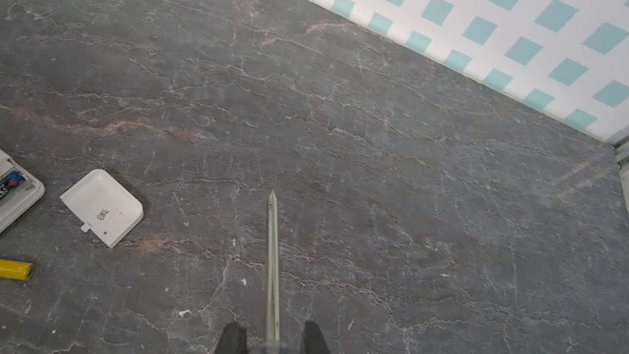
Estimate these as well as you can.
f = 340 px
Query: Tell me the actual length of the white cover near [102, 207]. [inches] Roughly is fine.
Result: 2
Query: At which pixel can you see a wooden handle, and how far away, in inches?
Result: can't see any wooden handle
